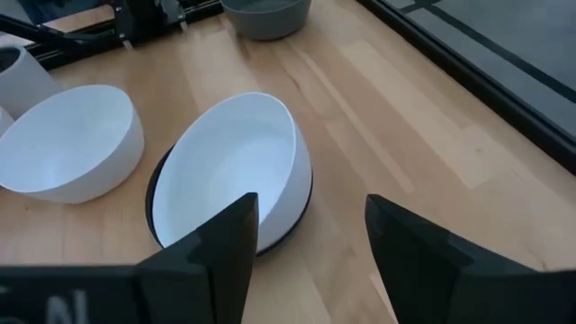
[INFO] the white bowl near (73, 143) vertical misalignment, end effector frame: Down: 0.058 meters.
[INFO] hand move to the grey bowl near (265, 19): Left: 0.050 meters, then up: 0.106 meters, then forward: 0.403 meters.
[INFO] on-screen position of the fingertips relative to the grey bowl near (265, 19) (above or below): Below.
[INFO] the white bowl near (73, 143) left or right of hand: Left.
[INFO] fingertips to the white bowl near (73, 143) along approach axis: 0.282 meters.
